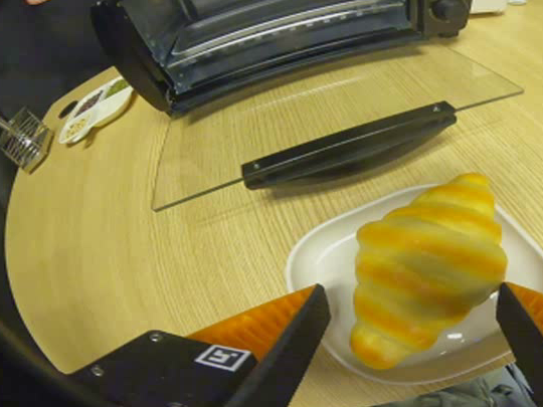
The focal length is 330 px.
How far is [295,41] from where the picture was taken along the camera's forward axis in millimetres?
326

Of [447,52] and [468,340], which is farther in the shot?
[447,52]

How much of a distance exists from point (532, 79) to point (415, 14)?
0.480 feet

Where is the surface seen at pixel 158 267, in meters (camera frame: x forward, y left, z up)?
(0.263, 0.101, -0.060)

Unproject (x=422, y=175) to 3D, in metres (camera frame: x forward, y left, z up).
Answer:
(0.211, -0.105, 0.022)

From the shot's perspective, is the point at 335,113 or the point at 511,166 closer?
the point at 511,166

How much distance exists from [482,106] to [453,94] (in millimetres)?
28

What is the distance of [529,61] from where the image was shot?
0.734 feet

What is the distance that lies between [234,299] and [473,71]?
30.1cm

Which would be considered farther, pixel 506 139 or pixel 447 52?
pixel 447 52

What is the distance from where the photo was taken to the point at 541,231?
15.7 cm

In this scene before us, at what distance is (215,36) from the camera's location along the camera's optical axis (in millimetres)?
332

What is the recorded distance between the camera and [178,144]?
32.7 centimetres

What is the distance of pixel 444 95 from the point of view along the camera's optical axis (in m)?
0.23

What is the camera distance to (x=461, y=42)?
0.27 meters

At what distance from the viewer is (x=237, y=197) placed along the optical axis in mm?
263

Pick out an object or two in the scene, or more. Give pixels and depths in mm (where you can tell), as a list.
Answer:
- toaster oven [285,12]
- croissant [425,263]
- wooden table [94,248]
- white plate [325,258]: 209 mm
